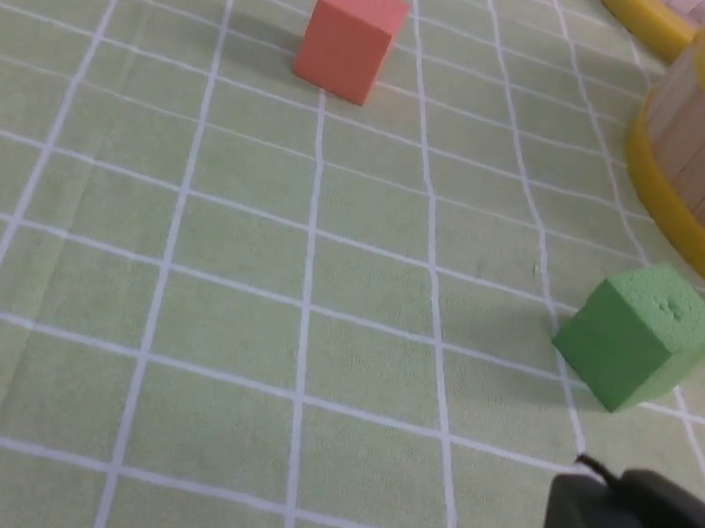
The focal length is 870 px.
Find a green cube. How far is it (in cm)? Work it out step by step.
Pixel: (644, 330)
Edge pixels: (584, 381), (693, 287)
Size in pixels = √((693 - 584)² + (381 - 287)²) = 144 px
Actual size ≈ 4.9 cm
Depth = focal length · actual size / size in pixels = 870 · 4.9 / 144 = 29.6 cm
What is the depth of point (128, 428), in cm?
23.4
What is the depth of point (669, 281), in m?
0.303
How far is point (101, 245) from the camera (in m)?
0.277
